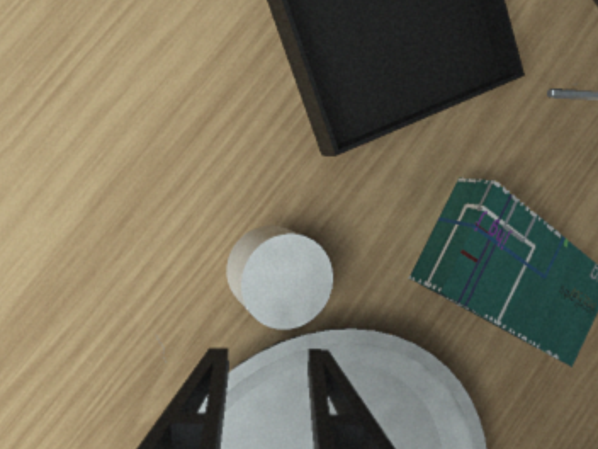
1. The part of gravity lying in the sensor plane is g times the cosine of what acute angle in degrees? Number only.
69
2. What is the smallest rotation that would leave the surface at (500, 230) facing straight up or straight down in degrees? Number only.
13
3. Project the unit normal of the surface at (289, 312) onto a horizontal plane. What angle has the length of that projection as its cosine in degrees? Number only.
90
